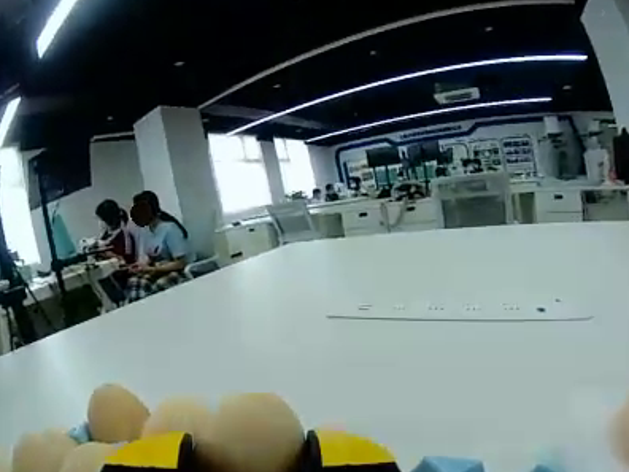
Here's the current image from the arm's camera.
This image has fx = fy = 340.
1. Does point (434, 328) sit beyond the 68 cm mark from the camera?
No
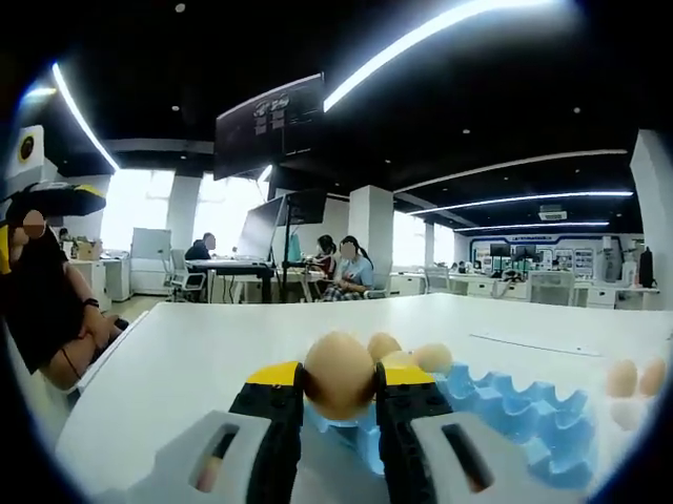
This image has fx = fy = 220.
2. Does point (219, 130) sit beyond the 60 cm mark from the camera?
Yes
